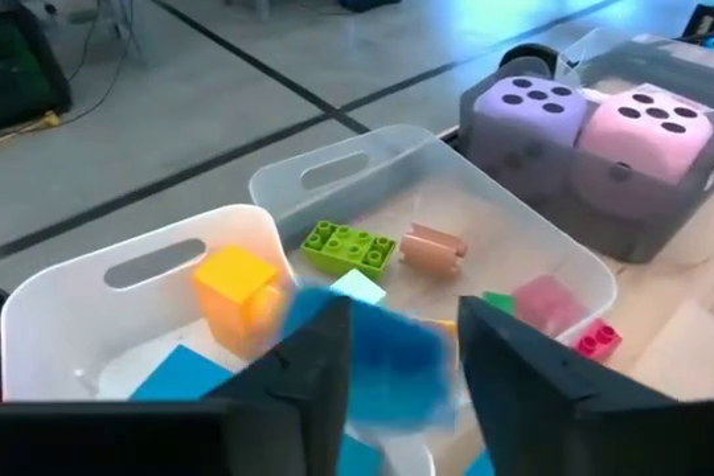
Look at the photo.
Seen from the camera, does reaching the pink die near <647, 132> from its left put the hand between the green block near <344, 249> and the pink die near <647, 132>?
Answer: yes
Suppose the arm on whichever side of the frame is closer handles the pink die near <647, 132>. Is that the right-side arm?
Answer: yes
